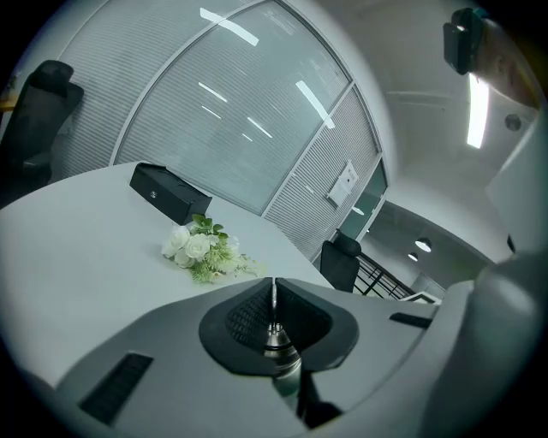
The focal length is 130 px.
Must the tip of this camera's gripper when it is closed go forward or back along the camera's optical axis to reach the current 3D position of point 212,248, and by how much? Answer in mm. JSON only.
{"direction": "forward", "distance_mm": 105}

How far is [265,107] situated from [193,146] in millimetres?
515

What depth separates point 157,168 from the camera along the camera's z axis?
361mm

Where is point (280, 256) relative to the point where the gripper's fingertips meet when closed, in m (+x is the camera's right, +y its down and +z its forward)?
(0.024, 0.119, 0.426)

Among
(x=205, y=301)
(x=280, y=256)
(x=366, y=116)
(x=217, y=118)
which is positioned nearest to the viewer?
(x=205, y=301)

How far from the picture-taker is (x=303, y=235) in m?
1.383

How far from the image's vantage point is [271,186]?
96.4 cm

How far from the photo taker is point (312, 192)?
46.49 inches

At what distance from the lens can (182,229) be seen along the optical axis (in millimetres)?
184

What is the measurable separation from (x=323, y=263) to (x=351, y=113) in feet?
4.753

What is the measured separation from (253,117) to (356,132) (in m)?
1.144

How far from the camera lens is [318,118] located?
2.885ft

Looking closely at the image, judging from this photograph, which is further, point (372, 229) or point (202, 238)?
point (372, 229)

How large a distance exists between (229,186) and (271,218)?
444 millimetres

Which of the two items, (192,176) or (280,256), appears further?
(192,176)

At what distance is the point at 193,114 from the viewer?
547 millimetres

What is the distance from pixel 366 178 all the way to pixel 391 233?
2257 mm

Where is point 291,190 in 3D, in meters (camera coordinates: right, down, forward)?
(0.156, -0.214, 1.064)

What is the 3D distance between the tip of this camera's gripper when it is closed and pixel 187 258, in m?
0.199

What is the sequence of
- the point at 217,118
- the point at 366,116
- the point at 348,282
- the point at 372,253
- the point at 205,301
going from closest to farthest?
the point at 205,301 < the point at 217,118 < the point at 348,282 < the point at 366,116 < the point at 372,253

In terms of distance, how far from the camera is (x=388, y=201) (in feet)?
6.722

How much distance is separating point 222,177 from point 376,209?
258.2 centimetres

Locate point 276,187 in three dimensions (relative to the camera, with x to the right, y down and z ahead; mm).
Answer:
(32, -220, 995)

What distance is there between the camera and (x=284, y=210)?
112.0 centimetres

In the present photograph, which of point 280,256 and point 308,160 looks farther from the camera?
point 308,160

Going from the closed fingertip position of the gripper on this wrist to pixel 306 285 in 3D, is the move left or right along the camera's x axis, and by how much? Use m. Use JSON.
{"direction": "right", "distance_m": 0.019}

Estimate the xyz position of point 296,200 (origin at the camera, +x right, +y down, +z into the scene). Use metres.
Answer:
(0.211, -0.136, 1.134)
